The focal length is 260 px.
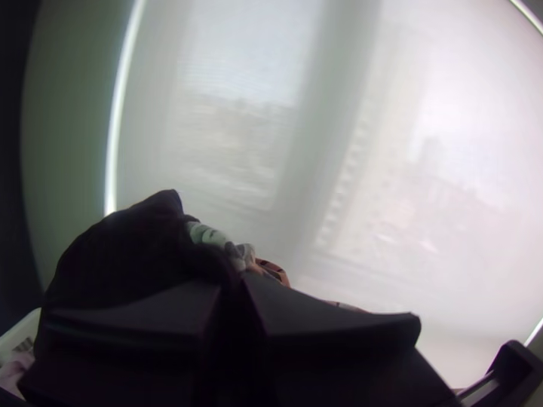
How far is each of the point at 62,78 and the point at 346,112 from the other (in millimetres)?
837

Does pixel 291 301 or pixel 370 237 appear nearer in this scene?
pixel 291 301

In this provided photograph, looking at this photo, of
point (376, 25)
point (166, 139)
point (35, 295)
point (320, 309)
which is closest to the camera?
point (320, 309)

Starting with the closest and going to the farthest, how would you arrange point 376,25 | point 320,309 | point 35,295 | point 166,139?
1. point 320,309
2. point 376,25
3. point 166,139
4. point 35,295

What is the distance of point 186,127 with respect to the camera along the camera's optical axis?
0.590 m

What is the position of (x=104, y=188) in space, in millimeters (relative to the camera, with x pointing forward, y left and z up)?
(664, 497, 47)

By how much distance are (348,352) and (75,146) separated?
877 millimetres

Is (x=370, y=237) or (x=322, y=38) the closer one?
(x=322, y=38)

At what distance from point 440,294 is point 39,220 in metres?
1.523

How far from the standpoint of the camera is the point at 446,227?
59.1 centimetres

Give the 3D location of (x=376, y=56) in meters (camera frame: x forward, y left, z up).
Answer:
(0.492, -0.253, 0.332)

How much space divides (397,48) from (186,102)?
525mm

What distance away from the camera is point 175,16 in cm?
48.8

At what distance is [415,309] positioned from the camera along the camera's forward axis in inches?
27.24

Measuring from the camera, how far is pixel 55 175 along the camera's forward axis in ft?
2.219

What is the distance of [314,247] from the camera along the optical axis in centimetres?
66.0

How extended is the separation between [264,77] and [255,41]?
0.092 metres

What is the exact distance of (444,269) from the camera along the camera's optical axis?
63.2cm

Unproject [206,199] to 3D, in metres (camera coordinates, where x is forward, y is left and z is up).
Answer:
(0.643, 0.164, 0.011)

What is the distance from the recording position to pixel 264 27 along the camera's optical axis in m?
0.497

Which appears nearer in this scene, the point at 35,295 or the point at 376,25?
the point at 376,25

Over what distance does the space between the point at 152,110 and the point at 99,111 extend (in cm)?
18.5

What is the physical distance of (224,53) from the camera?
52.6 centimetres
